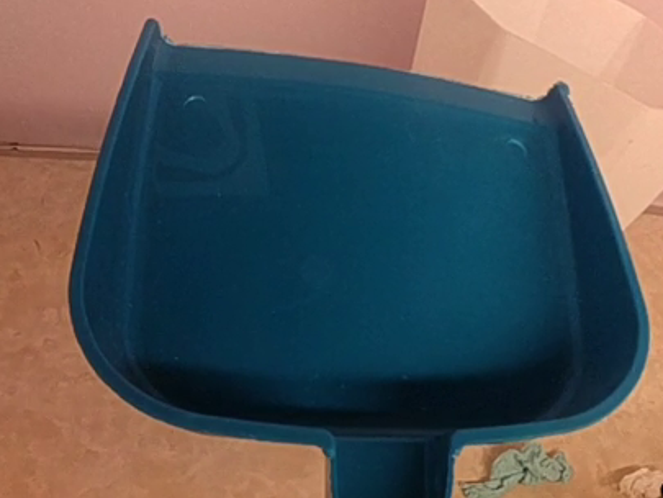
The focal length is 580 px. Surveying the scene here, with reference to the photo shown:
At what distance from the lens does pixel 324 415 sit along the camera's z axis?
0.111m

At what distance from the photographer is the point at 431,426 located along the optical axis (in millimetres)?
112

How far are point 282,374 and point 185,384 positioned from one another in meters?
0.019

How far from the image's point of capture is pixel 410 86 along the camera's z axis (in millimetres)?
154

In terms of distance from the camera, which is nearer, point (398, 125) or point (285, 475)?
point (398, 125)

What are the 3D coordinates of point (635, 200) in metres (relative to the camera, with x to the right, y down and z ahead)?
(0.197, -0.032, 0.339)

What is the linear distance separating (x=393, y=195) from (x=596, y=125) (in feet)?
0.650

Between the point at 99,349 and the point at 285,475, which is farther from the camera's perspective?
the point at 285,475

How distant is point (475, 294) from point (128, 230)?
0.257 ft

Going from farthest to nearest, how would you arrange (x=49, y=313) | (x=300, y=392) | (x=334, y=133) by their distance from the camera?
(x=49, y=313) > (x=334, y=133) > (x=300, y=392)

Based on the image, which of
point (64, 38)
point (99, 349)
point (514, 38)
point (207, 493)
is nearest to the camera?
point (99, 349)

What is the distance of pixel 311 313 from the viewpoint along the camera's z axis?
0.121 meters

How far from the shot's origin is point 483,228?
0.137 metres

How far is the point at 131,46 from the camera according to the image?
1.678 feet

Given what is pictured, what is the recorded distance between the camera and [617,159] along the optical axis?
0.293m

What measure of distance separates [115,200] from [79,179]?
476 millimetres

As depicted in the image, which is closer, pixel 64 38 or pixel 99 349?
pixel 99 349

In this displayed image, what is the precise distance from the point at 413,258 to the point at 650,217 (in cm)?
73.1

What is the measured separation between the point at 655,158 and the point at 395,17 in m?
0.307

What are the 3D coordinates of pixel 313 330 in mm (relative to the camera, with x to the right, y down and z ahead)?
(-4, 17, 119)

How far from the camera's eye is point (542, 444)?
0.443 metres

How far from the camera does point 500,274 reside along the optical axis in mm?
132

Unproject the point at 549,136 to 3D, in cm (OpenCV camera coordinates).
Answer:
(6.2, -3.2, 15.6)
